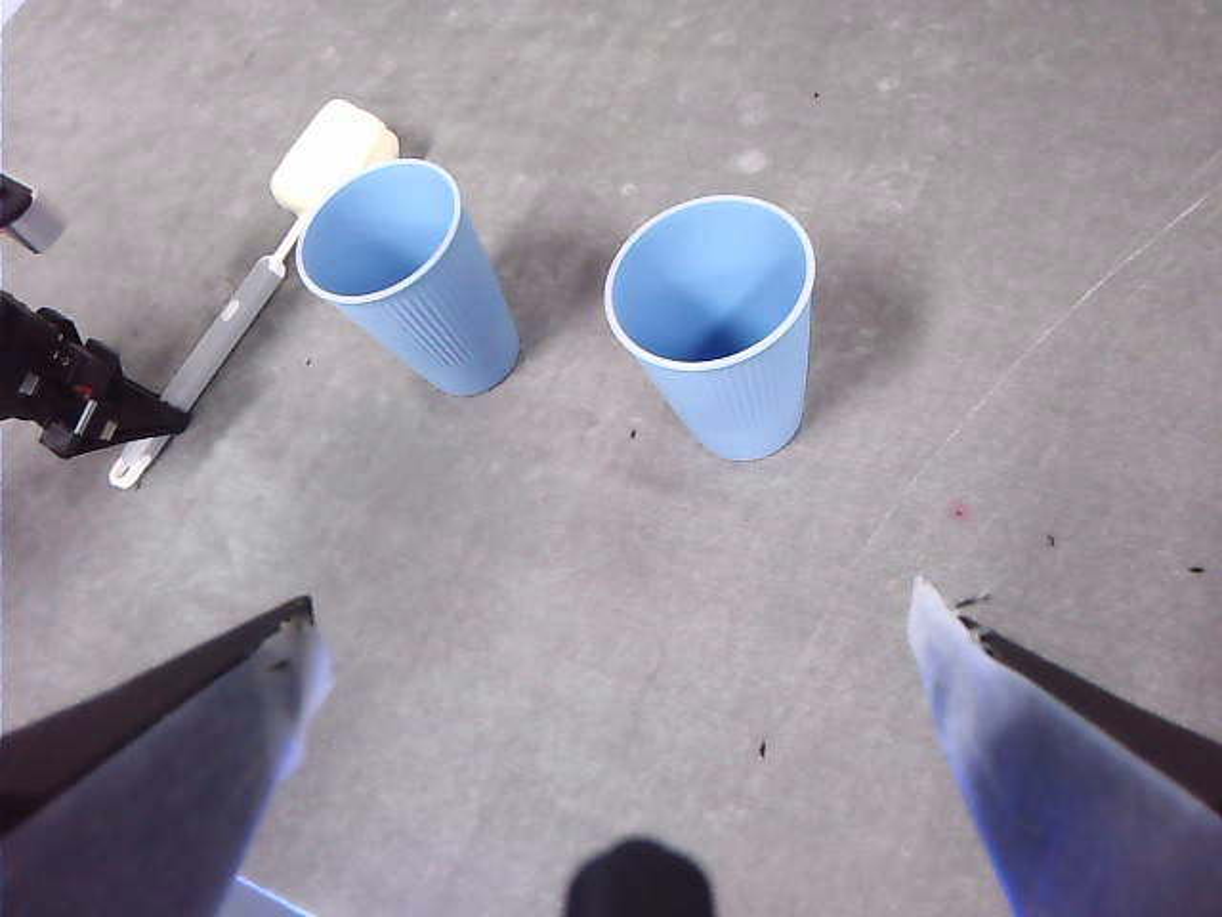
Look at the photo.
Would the cup at (x=711, y=285) make it through a 200 mm-wide passage?
Answer:
yes
